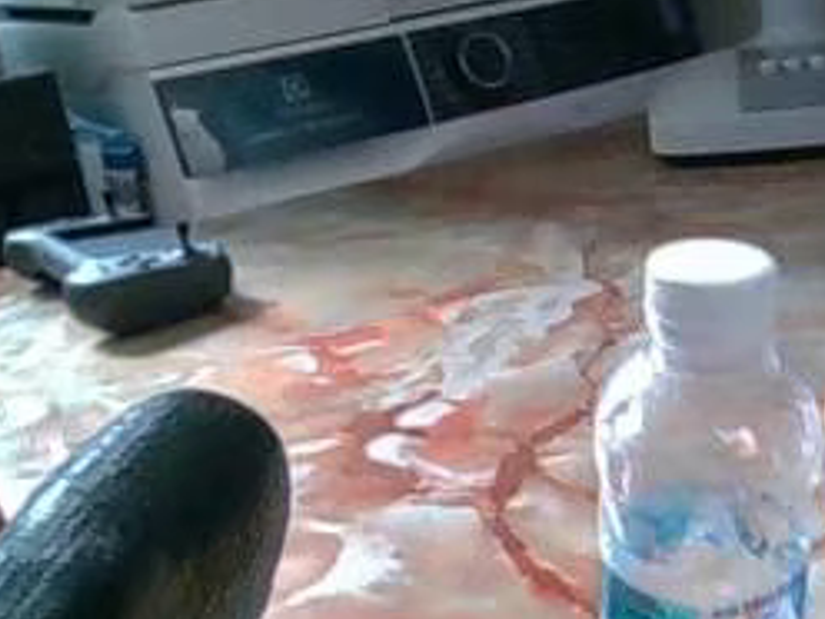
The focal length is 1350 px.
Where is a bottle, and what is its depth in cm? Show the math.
Location: (710, 434)
Edges: (600, 514), (816, 514)
Span in the image = 816 − 600 = 216 px
Real span ≈ 4.9 cm
Distance from the camera = focal length × real span / span in the image = 1350 × 4.9 / 216 = 30.6 cm
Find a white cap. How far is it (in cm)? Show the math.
Location: (710, 284)
Edges: (647, 302), (773, 302)
Span in the image = 773 − 647 = 126 px
Real span ≈ 2.7 cm
Distance from the camera = focal length × real span / span in the image = 1350 × 2.7 / 126 = 28.9 cm
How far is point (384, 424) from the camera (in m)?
0.57
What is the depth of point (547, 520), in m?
0.47
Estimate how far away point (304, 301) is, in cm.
75.3
